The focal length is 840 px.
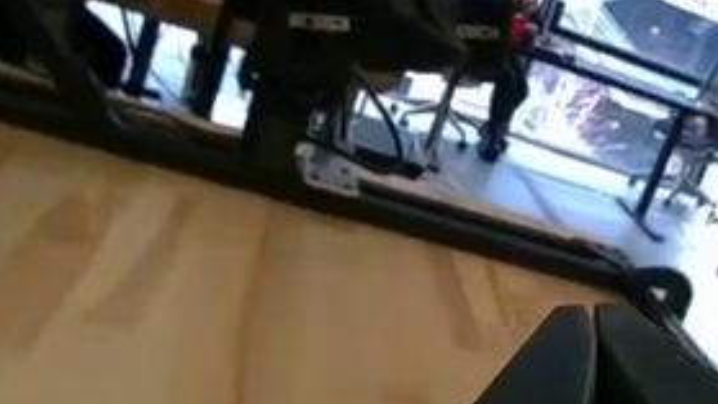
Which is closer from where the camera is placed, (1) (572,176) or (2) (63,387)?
(2) (63,387)

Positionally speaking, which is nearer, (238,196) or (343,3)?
(343,3)

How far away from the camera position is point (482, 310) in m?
0.663

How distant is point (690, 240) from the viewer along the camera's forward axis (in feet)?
14.824

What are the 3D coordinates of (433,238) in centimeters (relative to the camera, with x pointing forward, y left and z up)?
(78.9, -7.2, -3.4)

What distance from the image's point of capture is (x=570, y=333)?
92 millimetres

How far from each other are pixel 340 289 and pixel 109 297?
166 millimetres

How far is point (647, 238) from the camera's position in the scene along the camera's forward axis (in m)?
4.296

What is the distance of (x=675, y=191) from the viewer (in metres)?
4.778

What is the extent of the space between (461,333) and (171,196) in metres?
0.255

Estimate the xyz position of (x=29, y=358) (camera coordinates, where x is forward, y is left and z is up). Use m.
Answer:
(0.439, 0.154, -0.075)

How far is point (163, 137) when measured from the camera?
759 mm

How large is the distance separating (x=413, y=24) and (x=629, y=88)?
4.448 meters

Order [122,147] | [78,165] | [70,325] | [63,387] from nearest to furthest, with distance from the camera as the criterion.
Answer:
[63,387], [70,325], [78,165], [122,147]

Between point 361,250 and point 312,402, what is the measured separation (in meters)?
0.251

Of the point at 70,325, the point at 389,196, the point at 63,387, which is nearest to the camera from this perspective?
the point at 63,387

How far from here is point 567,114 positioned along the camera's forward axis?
4.771m

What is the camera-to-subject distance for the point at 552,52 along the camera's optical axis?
15.485ft

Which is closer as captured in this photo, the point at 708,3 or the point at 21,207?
the point at 21,207

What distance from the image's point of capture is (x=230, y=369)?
478 mm

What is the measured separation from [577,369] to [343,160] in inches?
29.19

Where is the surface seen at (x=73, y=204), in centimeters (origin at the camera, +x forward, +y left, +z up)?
(62.7, 19.1, -0.2)

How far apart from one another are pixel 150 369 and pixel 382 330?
0.168 m
